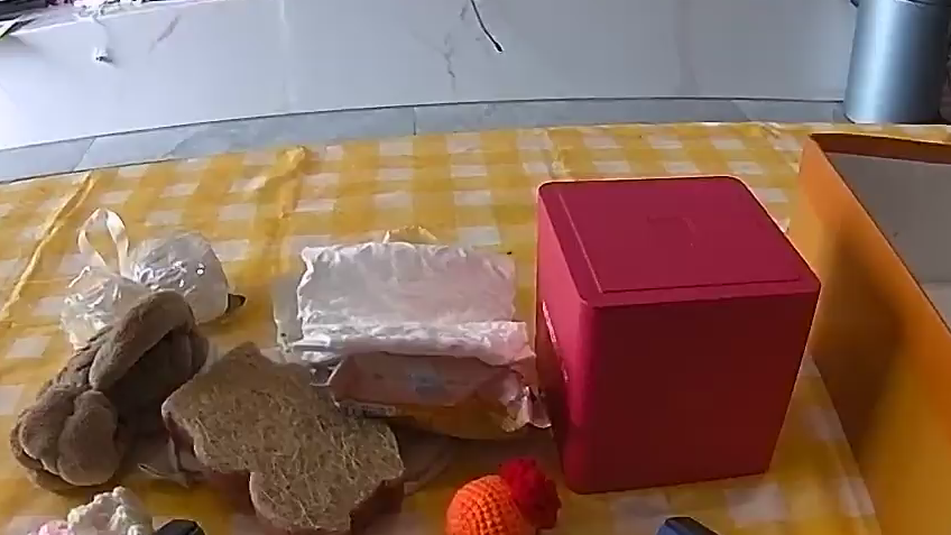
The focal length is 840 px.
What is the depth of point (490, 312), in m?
0.464
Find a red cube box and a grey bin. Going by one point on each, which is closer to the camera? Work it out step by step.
Red cube box: at (663, 331), depth: about 36.5 cm
Grey bin: at (898, 39), depth: about 166.1 cm
Depths: 36.5 < 166.1
Answer: red cube box
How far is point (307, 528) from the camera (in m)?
0.374
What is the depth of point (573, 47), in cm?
187.1
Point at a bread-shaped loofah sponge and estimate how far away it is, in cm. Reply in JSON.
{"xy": [287, 449], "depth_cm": 40.0}
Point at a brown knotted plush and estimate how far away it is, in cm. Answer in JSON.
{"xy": [108, 387], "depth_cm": 42.6}
